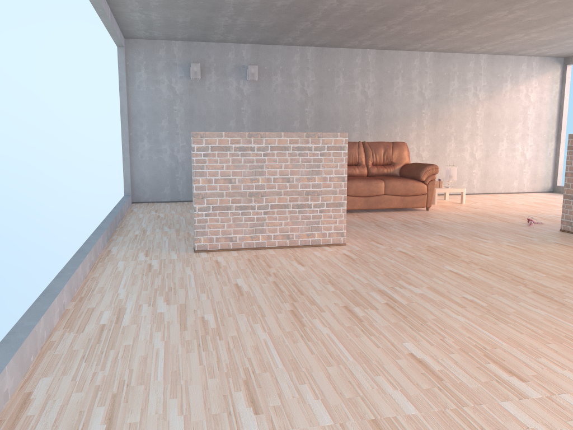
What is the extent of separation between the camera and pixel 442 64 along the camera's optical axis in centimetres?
856

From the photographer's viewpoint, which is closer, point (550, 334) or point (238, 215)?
point (550, 334)

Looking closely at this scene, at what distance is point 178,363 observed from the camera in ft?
7.34

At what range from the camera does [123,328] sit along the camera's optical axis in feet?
8.68

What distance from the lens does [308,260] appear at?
4124mm

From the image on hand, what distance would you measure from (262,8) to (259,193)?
8.14ft

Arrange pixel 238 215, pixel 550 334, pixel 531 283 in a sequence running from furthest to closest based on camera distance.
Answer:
pixel 238 215 → pixel 531 283 → pixel 550 334

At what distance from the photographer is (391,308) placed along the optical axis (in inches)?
116

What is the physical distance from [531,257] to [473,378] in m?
2.54

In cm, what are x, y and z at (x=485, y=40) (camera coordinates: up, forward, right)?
(263, 745, 299)

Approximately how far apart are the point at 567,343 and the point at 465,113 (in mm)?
7014

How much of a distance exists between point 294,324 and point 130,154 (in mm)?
5716

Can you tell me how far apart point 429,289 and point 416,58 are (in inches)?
241

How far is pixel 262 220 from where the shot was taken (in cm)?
450

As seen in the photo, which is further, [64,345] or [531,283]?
[531,283]

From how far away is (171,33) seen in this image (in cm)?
705

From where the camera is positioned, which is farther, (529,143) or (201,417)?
(529,143)

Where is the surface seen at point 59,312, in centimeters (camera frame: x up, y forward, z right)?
(-55, 278, -127)

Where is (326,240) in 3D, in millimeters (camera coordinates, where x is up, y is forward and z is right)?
(-239, 4667, 376)

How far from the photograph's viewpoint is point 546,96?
9.10 meters

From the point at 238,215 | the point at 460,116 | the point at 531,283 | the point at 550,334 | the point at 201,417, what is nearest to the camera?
the point at 201,417

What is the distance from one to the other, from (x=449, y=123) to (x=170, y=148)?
482 centimetres

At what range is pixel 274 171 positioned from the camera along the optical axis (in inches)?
176
